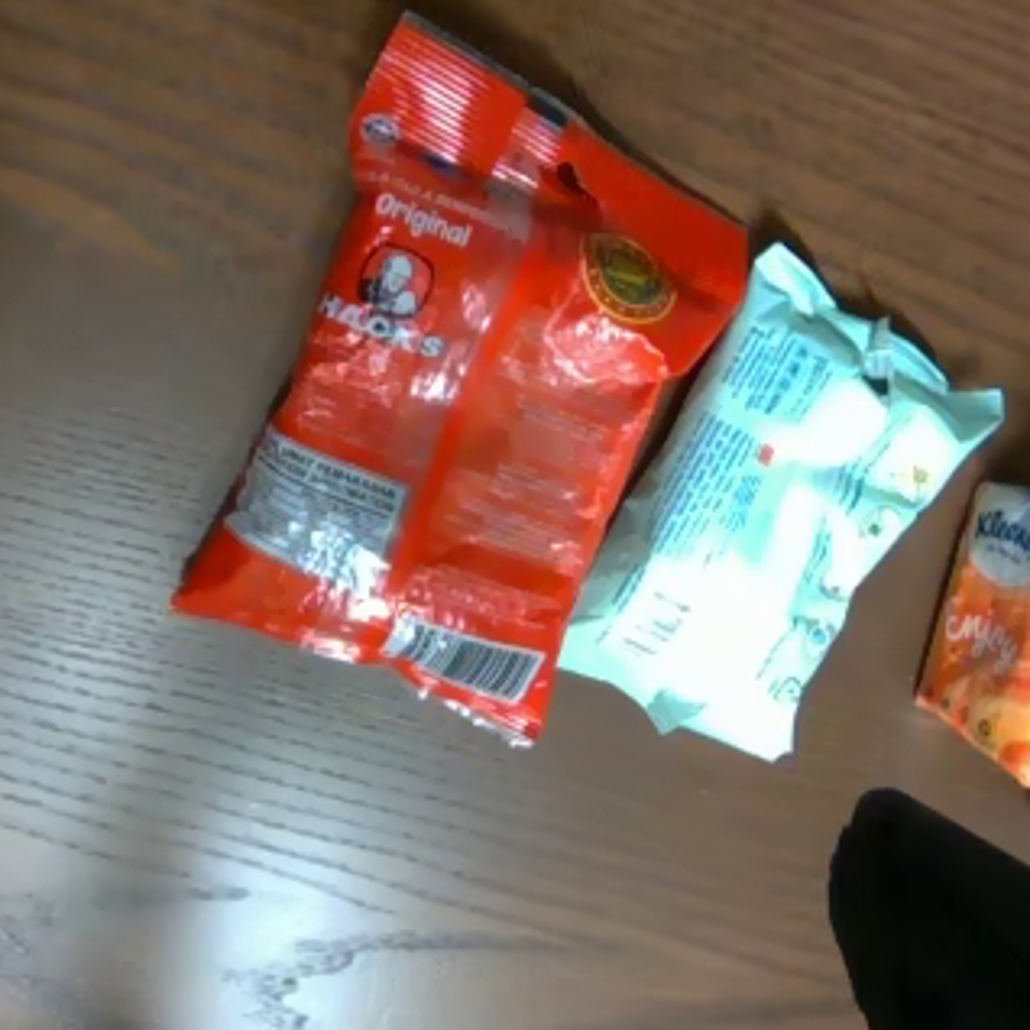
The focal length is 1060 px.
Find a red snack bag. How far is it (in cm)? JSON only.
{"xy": [461, 377], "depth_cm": 26.5}
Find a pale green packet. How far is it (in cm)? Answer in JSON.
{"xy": [775, 506], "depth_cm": 28.6}
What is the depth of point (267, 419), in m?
0.297
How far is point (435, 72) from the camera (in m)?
0.255
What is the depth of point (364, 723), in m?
0.321
